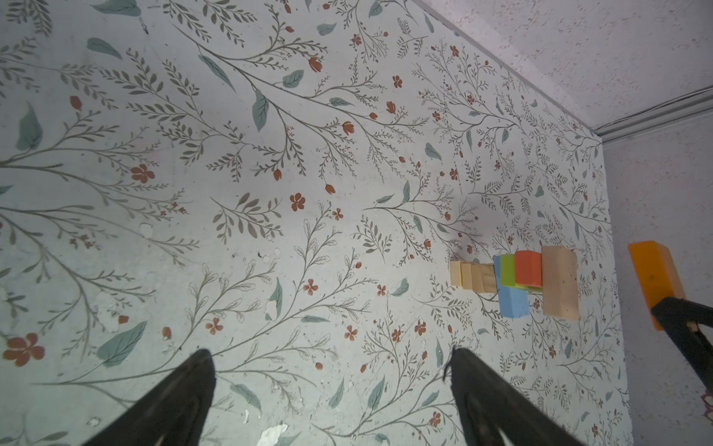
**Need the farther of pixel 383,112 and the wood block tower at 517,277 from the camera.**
pixel 383,112

